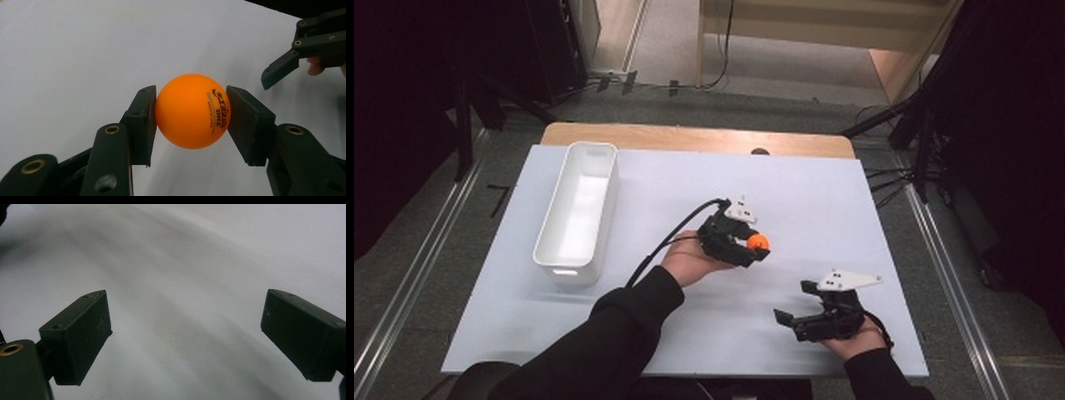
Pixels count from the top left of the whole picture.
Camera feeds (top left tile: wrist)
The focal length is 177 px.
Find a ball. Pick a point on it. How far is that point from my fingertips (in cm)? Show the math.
Where the fingertips would meet: pixel (188, 108), depth ≈ 11.2 cm
Ball: pixel (192, 116), depth ≈ 7.8 cm
Ahead = object depth − fingertip depth = 7.8 − 11.2 = -3.4 cm
Right of the fingertips ≈ -0.2 cm
Down from the fingertips ≈ 0.2 cm
Total distance = √(ahead² + right² + down²) = √((-3.4)² + (-0.2)² + 0.2²) = 3.4 cm
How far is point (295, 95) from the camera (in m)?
0.215
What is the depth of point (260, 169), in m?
0.165
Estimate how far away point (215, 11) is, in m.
0.285
